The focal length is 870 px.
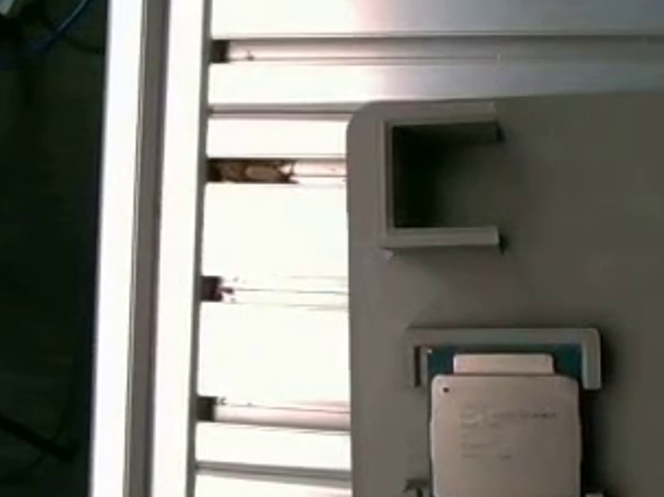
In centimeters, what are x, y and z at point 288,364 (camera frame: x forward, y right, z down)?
(28.4, -1.4, 3.8)

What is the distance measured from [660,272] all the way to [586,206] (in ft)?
0.095

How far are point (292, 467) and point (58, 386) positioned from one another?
36.06 inches

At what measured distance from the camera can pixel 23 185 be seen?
45.23 inches

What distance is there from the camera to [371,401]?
0.269m

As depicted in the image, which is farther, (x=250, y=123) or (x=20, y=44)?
(x=20, y=44)

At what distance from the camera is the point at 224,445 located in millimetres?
288

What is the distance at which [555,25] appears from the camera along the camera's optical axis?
269 millimetres

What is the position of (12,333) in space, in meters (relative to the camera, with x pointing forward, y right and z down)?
(1.143, -0.418, 0.112)

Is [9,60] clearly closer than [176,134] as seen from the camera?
No

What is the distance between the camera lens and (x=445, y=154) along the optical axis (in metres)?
0.268

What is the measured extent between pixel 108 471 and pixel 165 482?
1.9 cm

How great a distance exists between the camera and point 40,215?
114.2 centimetres

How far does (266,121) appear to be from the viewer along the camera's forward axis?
288 millimetres

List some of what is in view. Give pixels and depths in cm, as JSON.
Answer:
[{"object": "cpu", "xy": [505, 438], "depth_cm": 24.7}]

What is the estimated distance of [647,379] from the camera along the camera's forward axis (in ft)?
0.832

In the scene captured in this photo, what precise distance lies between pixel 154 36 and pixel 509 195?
131 mm
